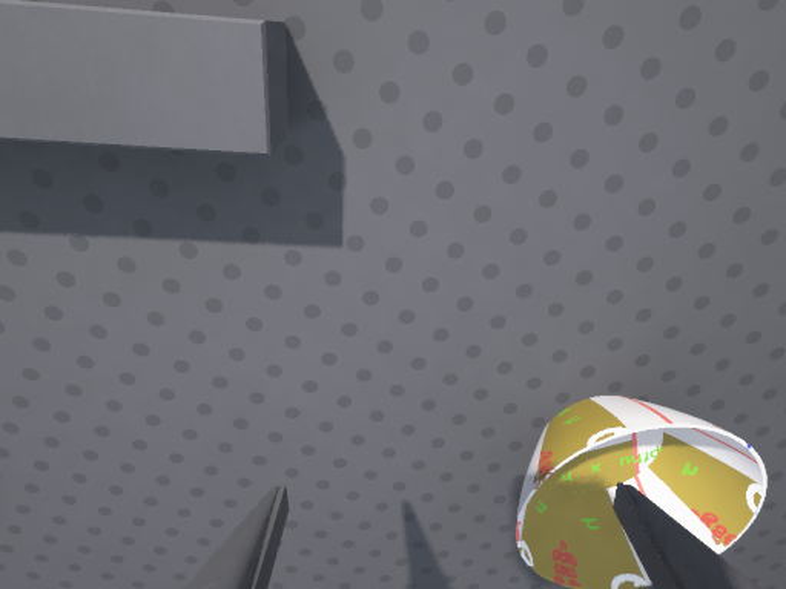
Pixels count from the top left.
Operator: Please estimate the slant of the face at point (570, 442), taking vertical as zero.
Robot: 24 degrees
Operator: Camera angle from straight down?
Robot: 29 degrees
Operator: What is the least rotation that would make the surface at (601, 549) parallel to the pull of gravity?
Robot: 27 degrees
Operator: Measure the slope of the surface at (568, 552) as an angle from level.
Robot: 64 degrees
